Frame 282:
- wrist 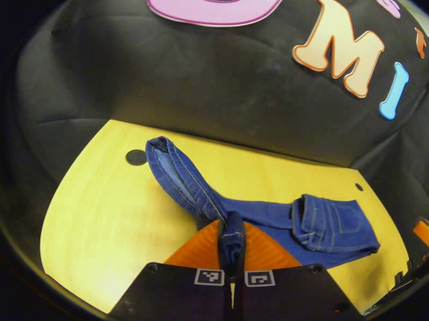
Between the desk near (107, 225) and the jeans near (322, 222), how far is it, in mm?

438 millimetres.

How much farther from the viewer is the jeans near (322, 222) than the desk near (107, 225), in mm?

87 millimetres.

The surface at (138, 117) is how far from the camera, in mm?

425 millimetres.

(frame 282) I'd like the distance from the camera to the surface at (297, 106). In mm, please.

397 millimetres.

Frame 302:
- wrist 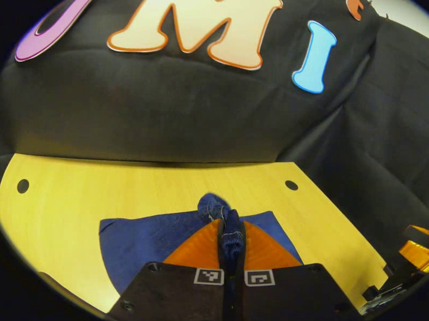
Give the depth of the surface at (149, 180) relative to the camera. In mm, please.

418 millimetres.

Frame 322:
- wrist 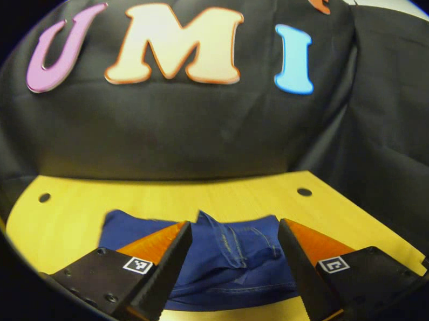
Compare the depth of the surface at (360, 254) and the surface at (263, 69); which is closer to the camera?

The surface at (360, 254).

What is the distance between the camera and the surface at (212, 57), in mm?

355 millimetres.

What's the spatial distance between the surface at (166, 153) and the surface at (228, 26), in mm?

427 millimetres.

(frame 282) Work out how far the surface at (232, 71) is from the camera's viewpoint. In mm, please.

323 millimetres.

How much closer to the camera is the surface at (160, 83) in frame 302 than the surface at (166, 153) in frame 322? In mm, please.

156 millimetres.

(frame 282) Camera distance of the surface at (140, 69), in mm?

307 millimetres.

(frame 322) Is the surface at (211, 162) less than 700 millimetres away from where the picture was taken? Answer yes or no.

Yes.

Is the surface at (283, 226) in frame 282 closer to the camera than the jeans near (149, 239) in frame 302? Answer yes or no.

No.

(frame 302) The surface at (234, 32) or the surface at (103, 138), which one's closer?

The surface at (234, 32).

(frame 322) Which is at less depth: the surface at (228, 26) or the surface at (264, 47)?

The surface at (228, 26).

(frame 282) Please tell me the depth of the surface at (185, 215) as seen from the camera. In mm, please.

295 millimetres.

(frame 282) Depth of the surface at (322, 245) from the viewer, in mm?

274 millimetres.

